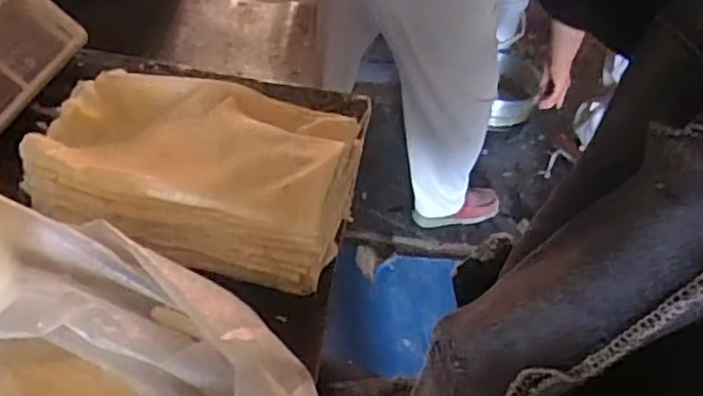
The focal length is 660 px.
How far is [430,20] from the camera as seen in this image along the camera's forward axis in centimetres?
133.7

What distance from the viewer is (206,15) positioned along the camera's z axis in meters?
2.369

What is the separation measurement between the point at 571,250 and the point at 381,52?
4.416 feet

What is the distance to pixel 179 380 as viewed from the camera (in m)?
0.445

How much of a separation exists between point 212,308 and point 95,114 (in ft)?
1.001

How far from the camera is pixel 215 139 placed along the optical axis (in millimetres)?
603

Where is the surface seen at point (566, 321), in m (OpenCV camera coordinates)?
(0.075, 0.043, 0.234)

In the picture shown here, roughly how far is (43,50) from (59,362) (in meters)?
0.424

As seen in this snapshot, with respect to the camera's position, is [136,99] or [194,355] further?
[136,99]

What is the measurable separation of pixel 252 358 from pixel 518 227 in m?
1.457

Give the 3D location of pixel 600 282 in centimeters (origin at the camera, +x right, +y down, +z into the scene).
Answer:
(8.2, 2.8, 22.3)

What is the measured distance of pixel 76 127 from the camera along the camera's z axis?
2.142ft

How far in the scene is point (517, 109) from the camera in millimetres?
2046

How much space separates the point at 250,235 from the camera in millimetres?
552

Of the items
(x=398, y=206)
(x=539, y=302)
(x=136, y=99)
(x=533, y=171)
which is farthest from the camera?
(x=533, y=171)

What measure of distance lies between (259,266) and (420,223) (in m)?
1.236

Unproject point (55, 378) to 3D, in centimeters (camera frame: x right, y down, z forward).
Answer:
(-19.5, 11.8, 44.1)

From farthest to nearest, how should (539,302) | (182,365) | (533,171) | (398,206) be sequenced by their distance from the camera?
(533,171) → (398,206) → (182,365) → (539,302)

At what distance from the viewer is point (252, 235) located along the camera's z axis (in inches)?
21.74

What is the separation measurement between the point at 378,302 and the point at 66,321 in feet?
3.701

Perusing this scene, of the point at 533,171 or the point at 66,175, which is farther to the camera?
the point at 533,171

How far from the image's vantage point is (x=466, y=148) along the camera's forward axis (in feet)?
5.337

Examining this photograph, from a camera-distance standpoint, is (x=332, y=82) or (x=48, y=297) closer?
(x=48, y=297)
